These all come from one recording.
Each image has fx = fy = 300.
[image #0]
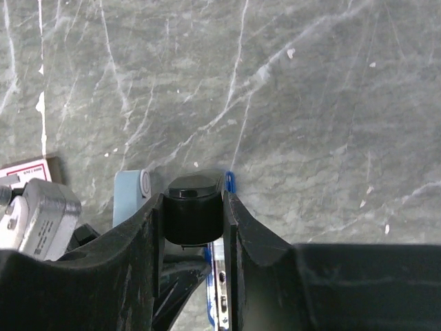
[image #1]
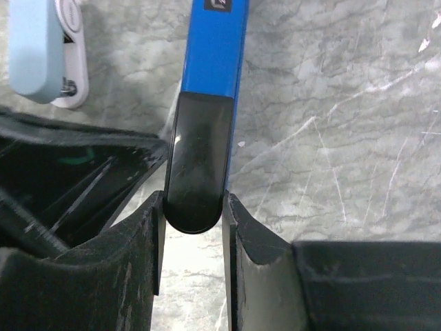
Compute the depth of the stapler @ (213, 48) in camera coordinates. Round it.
Depth: 14 centimeters.
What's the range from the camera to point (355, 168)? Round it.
It's 19 centimeters away.
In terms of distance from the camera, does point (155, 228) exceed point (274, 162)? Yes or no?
no
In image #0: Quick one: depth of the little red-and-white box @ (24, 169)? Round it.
Roughly 29 centimeters.
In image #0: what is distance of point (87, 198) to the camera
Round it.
Roughly 30 centimeters from the viewpoint.
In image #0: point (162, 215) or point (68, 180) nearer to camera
The nearer one is point (162, 215).
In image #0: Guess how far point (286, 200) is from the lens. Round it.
29 centimeters or so.
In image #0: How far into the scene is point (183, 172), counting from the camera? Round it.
It's roughly 30 centimeters from the lens.
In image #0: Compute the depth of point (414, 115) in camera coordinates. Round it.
Somewhere near 28 centimeters.
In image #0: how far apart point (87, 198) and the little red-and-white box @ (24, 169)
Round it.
Approximately 7 centimeters.
